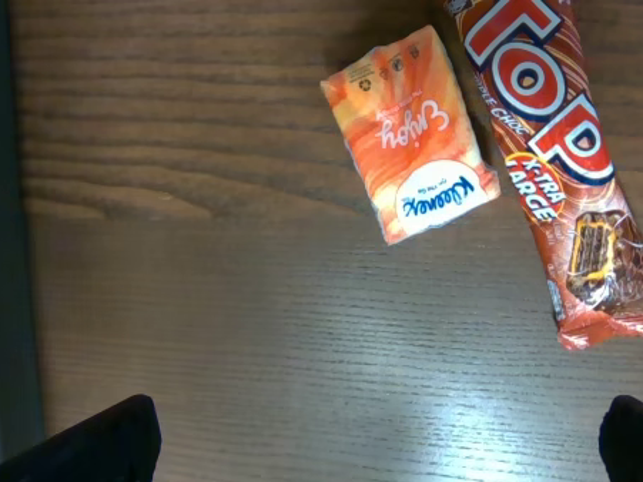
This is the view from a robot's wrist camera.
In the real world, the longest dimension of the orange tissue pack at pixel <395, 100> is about 75 millimetres.
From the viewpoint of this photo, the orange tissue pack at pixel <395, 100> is 184 millimetres away.
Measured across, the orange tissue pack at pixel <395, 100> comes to 48 millimetres.
